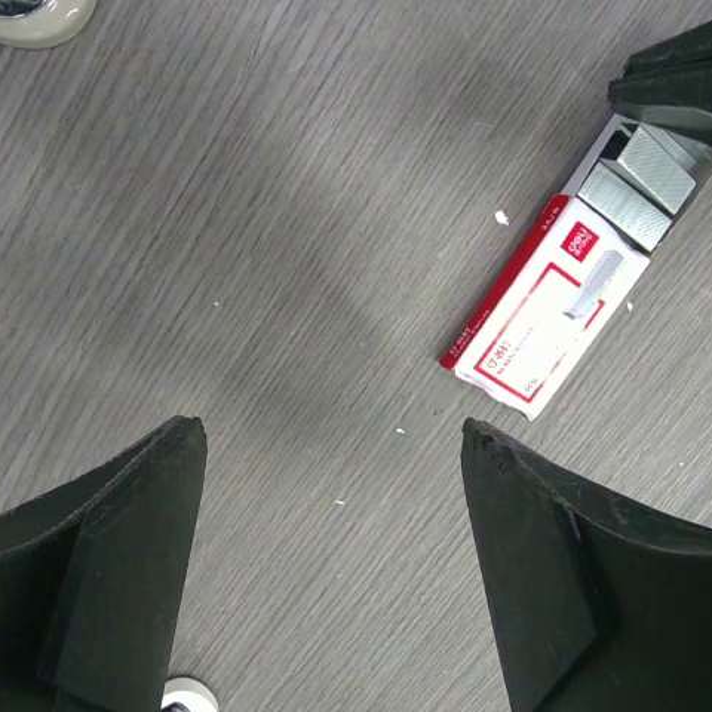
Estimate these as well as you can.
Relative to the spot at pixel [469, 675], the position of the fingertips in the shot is higher.
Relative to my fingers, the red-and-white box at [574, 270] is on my right.
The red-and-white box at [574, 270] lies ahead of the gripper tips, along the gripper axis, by 6.1 centimeters.
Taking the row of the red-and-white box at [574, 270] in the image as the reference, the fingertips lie below it.
